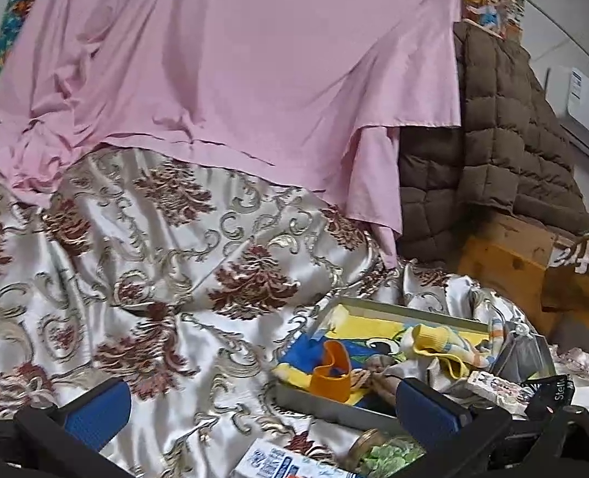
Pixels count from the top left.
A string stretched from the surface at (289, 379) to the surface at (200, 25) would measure 98.9 centimeters.
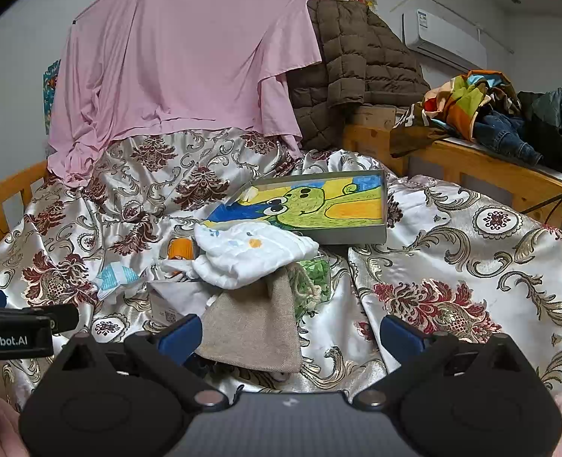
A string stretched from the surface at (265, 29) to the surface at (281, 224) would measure 111.4 centimeters.
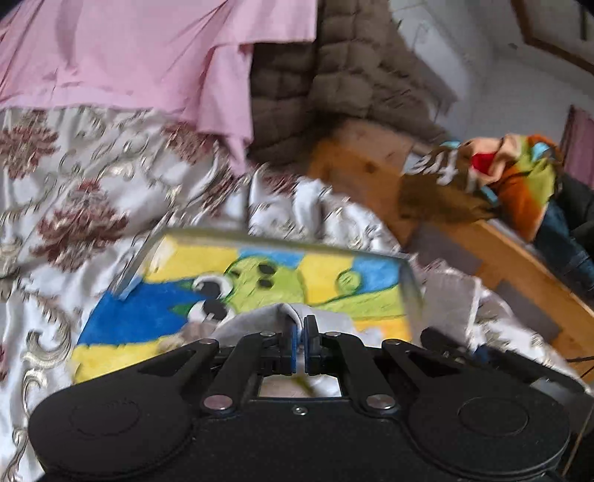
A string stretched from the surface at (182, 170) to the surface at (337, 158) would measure 34.5 centimeters.
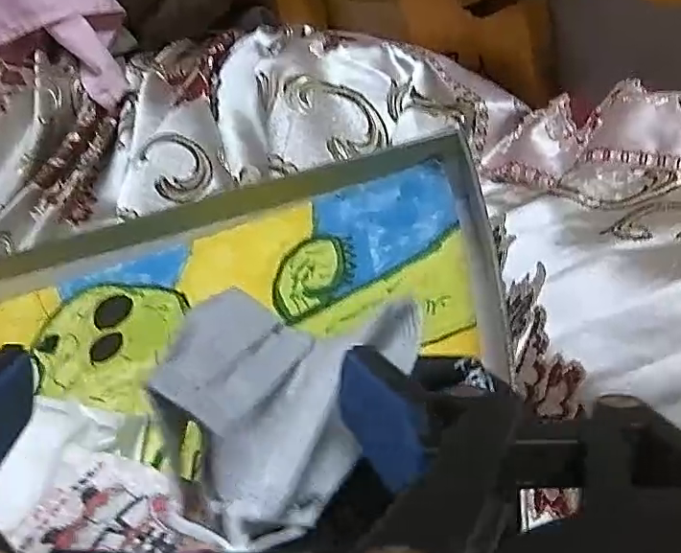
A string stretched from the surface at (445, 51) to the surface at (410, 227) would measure 20.3 centimeters.
